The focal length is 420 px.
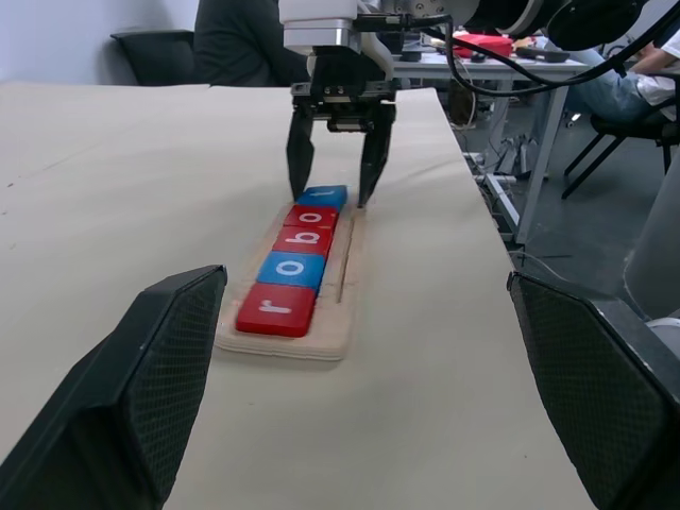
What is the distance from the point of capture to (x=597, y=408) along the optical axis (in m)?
0.069

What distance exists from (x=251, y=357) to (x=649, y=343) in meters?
0.153

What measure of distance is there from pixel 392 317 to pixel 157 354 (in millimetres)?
156

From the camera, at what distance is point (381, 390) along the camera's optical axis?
0.168 meters

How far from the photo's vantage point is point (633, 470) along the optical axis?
61mm

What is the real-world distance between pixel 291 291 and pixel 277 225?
0.316 ft

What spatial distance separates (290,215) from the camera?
0.856ft

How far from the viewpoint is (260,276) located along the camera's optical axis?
0.198 m

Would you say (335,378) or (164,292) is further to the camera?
(335,378)

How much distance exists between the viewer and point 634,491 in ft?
0.202

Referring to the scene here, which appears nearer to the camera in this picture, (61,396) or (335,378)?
(61,396)

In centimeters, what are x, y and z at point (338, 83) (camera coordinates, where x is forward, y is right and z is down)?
(27.2, 0.0, -11.4)

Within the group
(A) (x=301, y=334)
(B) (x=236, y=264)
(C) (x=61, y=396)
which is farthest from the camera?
(B) (x=236, y=264)

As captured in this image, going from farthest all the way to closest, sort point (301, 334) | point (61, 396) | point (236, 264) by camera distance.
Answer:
1. point (236, 264)
2. point (301, 334)
3. point (61, 396)

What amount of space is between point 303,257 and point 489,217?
153 millimetres

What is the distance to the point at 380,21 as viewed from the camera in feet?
0.807

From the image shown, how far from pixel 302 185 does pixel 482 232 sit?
0.425 ft

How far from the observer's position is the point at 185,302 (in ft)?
0.247

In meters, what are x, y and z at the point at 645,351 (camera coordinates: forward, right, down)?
(0.063, 0.047, 0.014)

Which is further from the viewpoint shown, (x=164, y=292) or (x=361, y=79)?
(x=361, y=79)

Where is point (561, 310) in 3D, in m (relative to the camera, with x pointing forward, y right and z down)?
(0.078, 0.042, 0.010)

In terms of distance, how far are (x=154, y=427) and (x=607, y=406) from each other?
72 millimetres

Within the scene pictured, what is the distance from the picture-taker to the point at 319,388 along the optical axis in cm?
17.0
